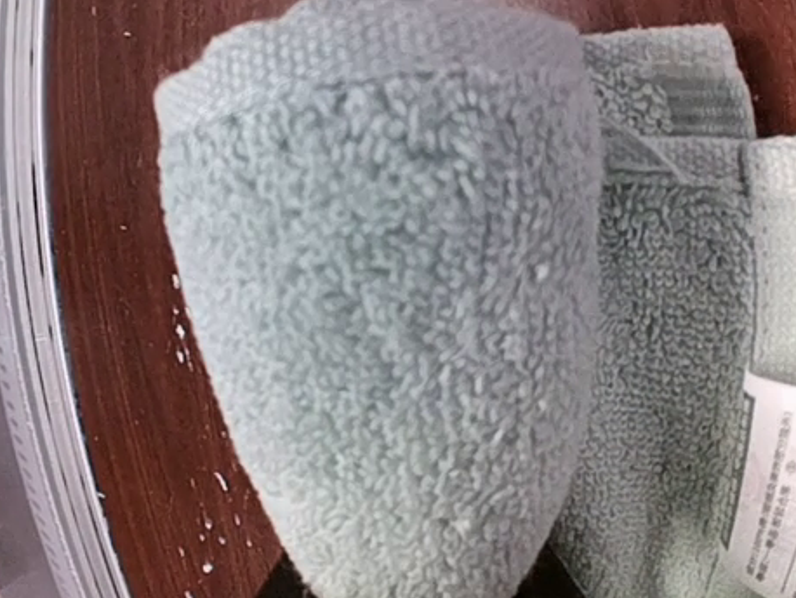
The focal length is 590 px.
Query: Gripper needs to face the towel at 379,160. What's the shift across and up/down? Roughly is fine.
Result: Lining up the fingers on the towel at 379,160 means moving them 0 cm to the left and 7 cm up.
